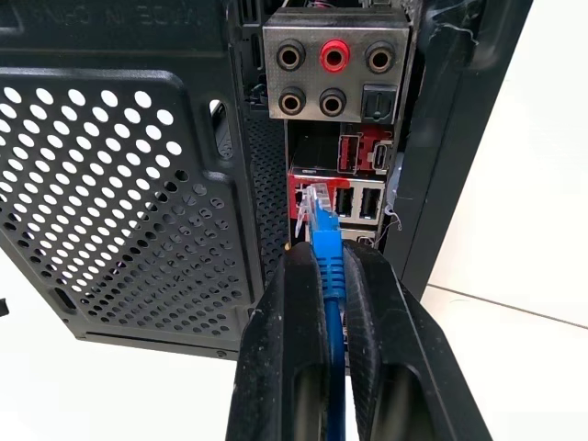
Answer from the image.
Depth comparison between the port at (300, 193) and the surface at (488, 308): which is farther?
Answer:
surface at (488, 308)
